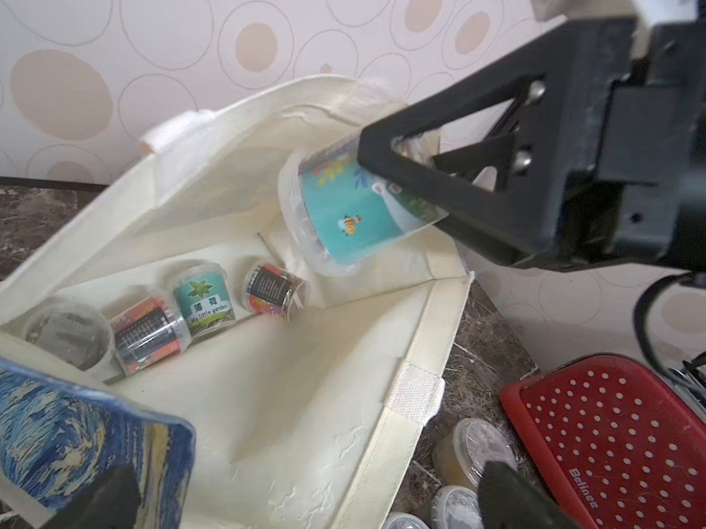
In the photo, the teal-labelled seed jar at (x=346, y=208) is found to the right of the gripper.
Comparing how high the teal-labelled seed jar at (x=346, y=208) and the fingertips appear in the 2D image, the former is higher.
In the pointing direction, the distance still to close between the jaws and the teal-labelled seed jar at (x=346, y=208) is 10 centimeters.
